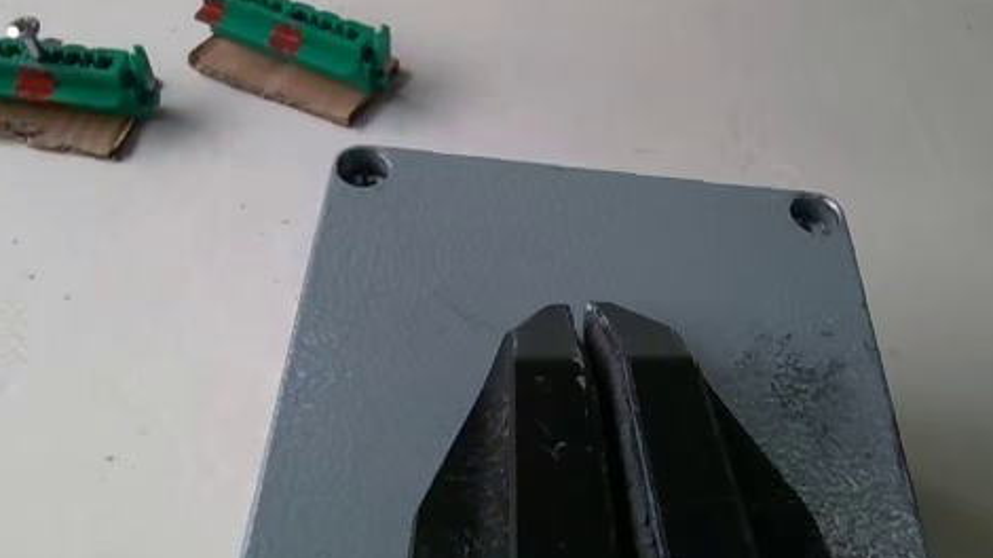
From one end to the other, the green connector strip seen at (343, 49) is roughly 5.0 cm.
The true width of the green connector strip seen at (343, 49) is 1.5 cm.
